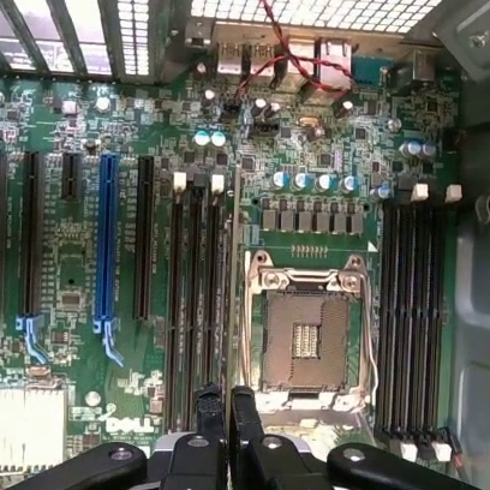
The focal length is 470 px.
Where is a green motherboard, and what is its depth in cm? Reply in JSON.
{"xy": [73, 296], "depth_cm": 26.5}
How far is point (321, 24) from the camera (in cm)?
23.3
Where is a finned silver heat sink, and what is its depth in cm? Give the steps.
Location: (22, 429)
Endpoints: (23, 388), (23, 471)
Apparent size = 471 − 388 = 83 px
Physical size ≈ 4.5 cm
Depth = focal length × physical size ÷ apparent size = 470 × 4.5 ÷ 83 = 25.5 cm
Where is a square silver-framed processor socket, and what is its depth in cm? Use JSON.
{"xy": [308, 332], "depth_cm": 27.3}
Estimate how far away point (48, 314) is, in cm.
26.4
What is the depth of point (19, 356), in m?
0.262
